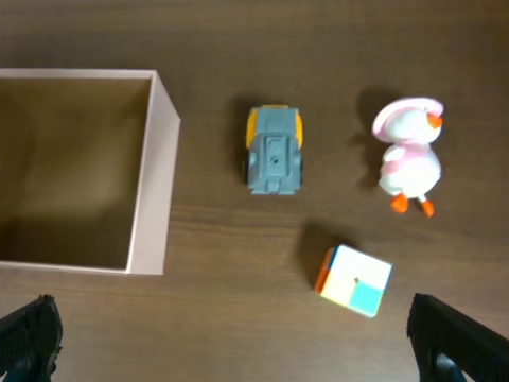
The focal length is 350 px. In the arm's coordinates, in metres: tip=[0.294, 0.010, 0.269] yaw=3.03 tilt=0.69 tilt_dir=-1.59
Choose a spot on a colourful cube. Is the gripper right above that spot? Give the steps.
Colourful cube: at (354, 280)
Where the gripper would land: (245, 291)
Error right in the picture: about 0.099 m
Error up in the picture: about 0.011 m
Picture right, in the arm's axes = (cos(yaw), sin(yaw)) = (cos(3.03), sin(3.03)) = (-0.994, 0.111)
Picture up, in the arm's axes = (-sin(yaw), cos(yaw)) = (-0.111, -0.994)
Move = error right * picture right + error up * picture up = 0.099 * (-0.994, 0.111) + 0.011 * (-0.111, -0.994) = (-0.100, 0.000) m
Goal = tip + move = (0.294, 0.010) + (-0.100, 0.000) = (0.194, 0.010) m
Length of the move = sqrt((-0.100)^2 + 0.000^2) = 0.100 m
Lined up (within 0.02 m)? 0.100 >= 0.02, so no
